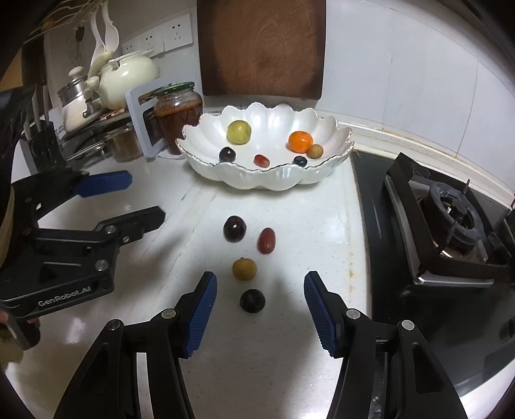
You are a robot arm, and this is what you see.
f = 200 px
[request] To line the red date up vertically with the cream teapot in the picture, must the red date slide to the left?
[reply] Yes
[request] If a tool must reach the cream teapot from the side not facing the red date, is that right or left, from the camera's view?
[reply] Left
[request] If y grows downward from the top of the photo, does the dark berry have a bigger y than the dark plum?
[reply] Yes
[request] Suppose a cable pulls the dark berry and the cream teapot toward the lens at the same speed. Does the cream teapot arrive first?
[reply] No
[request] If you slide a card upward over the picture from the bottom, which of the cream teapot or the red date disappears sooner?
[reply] The red date
